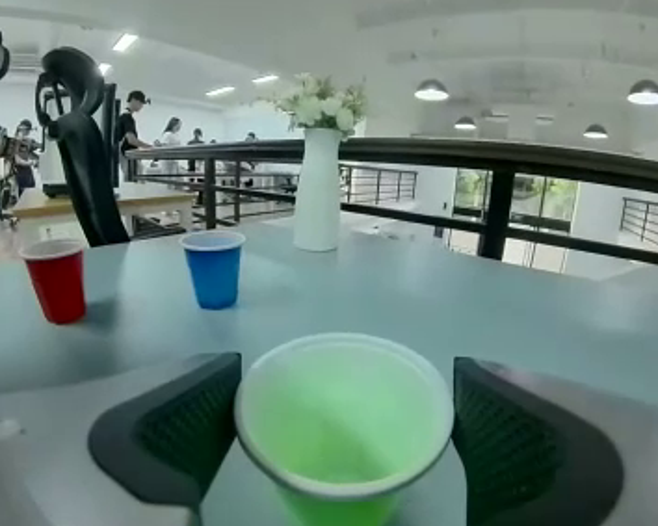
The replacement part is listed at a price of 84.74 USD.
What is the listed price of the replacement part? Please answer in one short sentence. The replacement part is listed at 84.74 USD.
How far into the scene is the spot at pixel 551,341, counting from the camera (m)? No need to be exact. In this image, the depth of the spot at pixel 551,341 is roughly 0.3 metres.
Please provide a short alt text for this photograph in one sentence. A gripper holds a green cup above a table on which a red cup, a blue cup and a white vase of flowers stand.
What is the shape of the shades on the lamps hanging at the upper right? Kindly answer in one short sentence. The lamp shades are dome-shaped.
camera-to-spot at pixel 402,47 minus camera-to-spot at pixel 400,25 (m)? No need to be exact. From the camera, the spot at pixel 402,47 is more distant than the spot at pixel 400,25 by 0.6 metres.
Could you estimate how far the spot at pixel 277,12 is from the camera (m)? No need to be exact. From the viewpoint of this photo, the spot at pixel 277,12 is 2.7 metres away.
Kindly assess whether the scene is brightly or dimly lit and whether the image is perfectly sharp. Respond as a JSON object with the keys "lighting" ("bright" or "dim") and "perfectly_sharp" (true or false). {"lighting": "bright", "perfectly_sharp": false}
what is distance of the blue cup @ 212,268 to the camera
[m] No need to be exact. Relative to the camera, the blue cup @ 212,268 sits at a depth of 0.3 metres.
